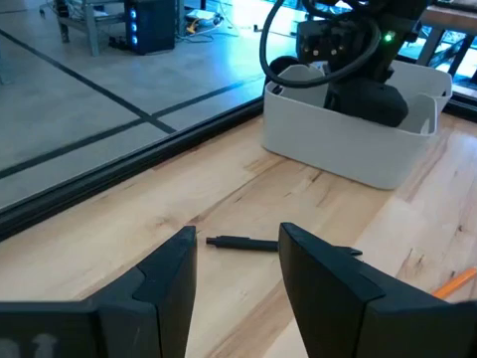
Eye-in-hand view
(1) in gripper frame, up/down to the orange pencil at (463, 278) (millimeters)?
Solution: down: 124 millimeters
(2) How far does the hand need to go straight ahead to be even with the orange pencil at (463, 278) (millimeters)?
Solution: 143 millimeters
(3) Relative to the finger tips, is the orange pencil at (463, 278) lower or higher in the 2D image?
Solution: lower
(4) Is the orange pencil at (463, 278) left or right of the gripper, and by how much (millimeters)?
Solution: right: 219 millimeters
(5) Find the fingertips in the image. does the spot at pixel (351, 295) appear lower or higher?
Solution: lower
